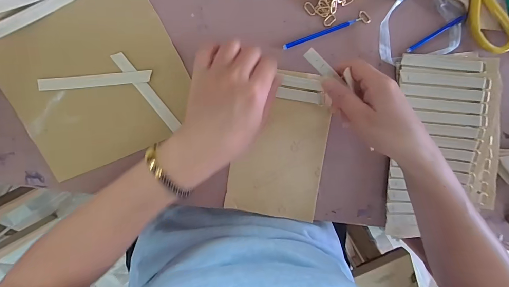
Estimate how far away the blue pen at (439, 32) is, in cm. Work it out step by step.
Edges: (405, 52), (466, 16)
Actual size parallel to the image plane ≈ 9.4 cm
Apparent size = √((466 − 405)² + (52 − 16)²) = 71 px
Focal length ≈ 260 px
Depth = focal length × actual size / apparent size = 260 × 9.4 / 71 = 34.4 cm
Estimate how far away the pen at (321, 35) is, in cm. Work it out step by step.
Edges: (282, 48), (360, 19)
Actual size parallel to the image plane ≈ 10.4 cm
Apparent size = √((360 − 282)² + (48 − 19)²) = 83 px
Depth = focal length × actual size / apparent size = 260 × 10.4 / 83 = 32.6 cm
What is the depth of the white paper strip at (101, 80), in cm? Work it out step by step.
Edges: (37, 86), (150, 76)
Actual size parallel to the image plane ≈ 12.8 cm
Apparent size = √((150 − 37)² + (86 − 76)²) = 113 px
Depth = focal length × actual size / apparent size = 260 × 12.8 / 113 = 29.5 cm
